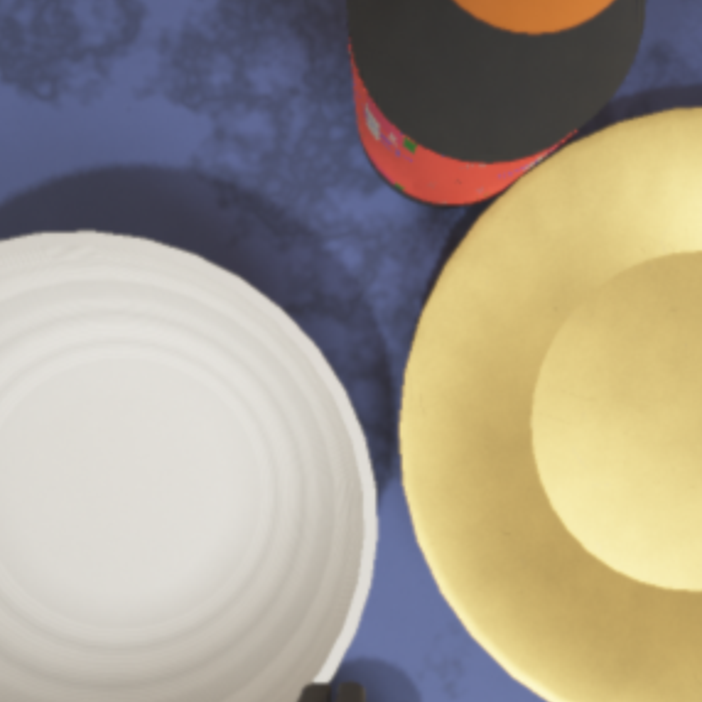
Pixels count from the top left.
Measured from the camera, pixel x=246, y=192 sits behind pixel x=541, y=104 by 11 centimeters.
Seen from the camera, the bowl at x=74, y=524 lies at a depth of 25 centimeters.
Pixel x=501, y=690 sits 25 centimeters from the camera.
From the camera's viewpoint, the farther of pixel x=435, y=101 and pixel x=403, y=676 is pixel x=403, y=676.
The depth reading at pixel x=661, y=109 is 24 centimeters.
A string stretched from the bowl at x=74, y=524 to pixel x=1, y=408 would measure 4 centimeters.
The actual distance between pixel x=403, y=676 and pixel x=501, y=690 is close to 3 centimeters.
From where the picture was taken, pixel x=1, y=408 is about 24 centimeters away.
